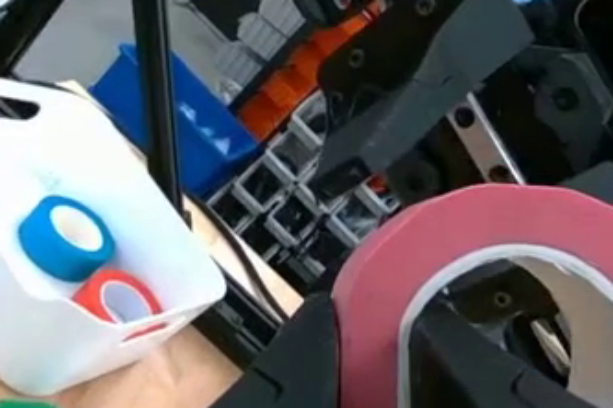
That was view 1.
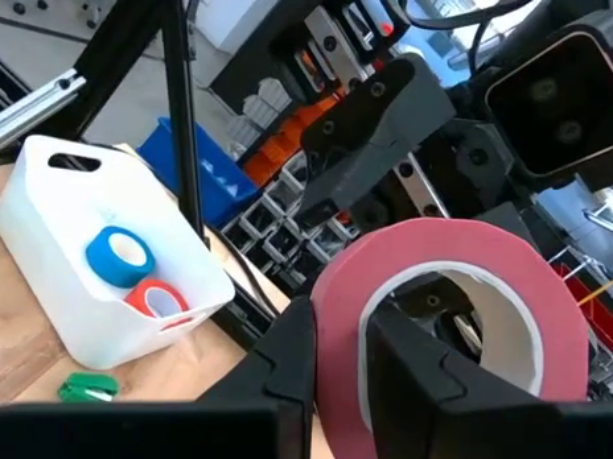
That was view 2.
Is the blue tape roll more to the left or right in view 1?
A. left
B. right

A

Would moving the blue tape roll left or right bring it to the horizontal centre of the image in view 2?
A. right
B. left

A

